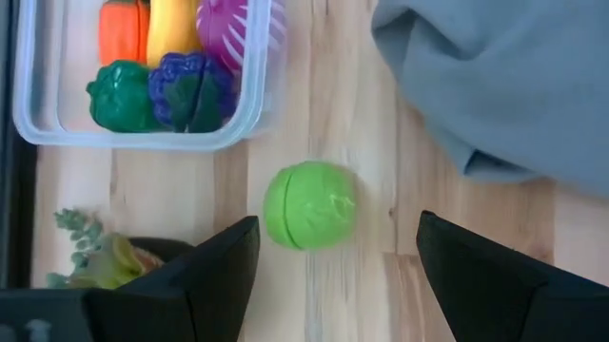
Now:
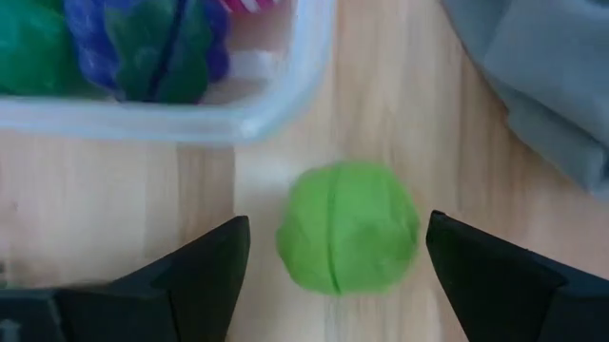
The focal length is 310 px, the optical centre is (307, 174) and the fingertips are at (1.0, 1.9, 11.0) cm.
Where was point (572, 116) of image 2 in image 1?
[444, 125]
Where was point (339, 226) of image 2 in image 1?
[290, 203]
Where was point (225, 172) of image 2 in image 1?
[242, 173]
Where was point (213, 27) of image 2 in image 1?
[221, 85]
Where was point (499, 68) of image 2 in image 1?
[407, 94]
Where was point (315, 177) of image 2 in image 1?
[283, 172]
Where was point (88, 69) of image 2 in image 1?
[158, 115]
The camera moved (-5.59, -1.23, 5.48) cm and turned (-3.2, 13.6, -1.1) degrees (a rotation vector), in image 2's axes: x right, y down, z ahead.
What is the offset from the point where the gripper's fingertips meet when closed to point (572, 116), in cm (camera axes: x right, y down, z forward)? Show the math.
Same point in image 1: (444, 125)
Lens distortion: small
Corrected for the turn = (444, 125) rotated by (3.2, -13.6, 1.1) degrees = (365, 113)
Parallax in x = 365 − 572 = -207 px
Pixels from centre = 365 − 307 = 58 px
Depth = (focal length × move right − pixels from centre × move ahead) / parallax = (310 × (-5.59) − 58 × 5.48) / (-207) = (-1732.9 − 317.84) / (-207) = -2050.74 / (-207) = 9.9 cm
Right of the camera = (x − centre x) × depth / focal length = (572 − 307) × 9.9 / 310 = 8.5 cm
Down from the camera = (y − centre y) × depth / focal length = (116 − 174) × 9.9 / 310 = -1.9 cm
From the fingertips = (right, down, depth) − fingertips = (8.5, -1.9, 9.9) − (1.0, 1.9, 11.0) = (7.5, -3.8, -1.1) cm
Would closing now pinch that exact spot? no
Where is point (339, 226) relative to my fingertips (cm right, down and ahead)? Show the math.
Same point in image 1: (290, 203)
Lens distortion: small
Corrected for the turn = (290, 203) rotated by (3.2, -13.6, 1.1) degrees = (214, 185)
Parallax in x = 214 − 339 = -125 px
Pixels from centre = 214 − 307 = -93 px
Depth = (focal length × move right − pixels from centre × move ahead) / parallax = (310 × (-5.59) − (-93) × 5.48) / (-125) = (-1732.9 − (-509.64)) / (-125) = -1223.26 / (-125) = 9.8 cm
Right of the camera = (x − centre x) × depth / focal length = (339 − 307) × 9.8 / 310 = 1.0 cm
Down from the camera = (y − centre y) × depth / focal length = (226 − 174) × 9.8 / 310 = 1.6 cm
From the fingertips = (right, down, depth) − fingertips = (1.0, 1.6, 9.8) − (1.0, 1.9, 11.0) = (0.0, -0.3, -1.2) cm
Would closing now pinch that exact spot? yes
